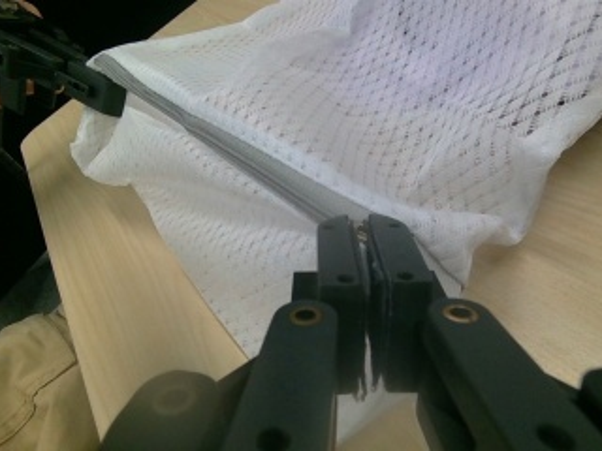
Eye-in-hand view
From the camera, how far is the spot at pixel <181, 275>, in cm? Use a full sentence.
The spot at pixel <181, 275> appears at a camera distance of 23.5 cm.
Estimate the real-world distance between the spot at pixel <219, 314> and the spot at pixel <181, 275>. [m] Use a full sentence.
The vector from the spot at pixel <219, 314> to the spot at pixel <181, 275> has a length of 0.045 m.
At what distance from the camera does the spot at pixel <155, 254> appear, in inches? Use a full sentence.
The distance between the lens and the spot at pixel <155, 254> is 10.2 in.
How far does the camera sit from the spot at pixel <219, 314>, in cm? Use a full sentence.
The depth of the spot at pixel <219, 314> is 20.2 cm.
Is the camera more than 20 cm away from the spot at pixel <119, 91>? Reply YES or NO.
YES.
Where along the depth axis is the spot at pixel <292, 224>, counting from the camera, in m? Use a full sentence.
The depth of the spot at pixel <292, 224> is 0.166 m.
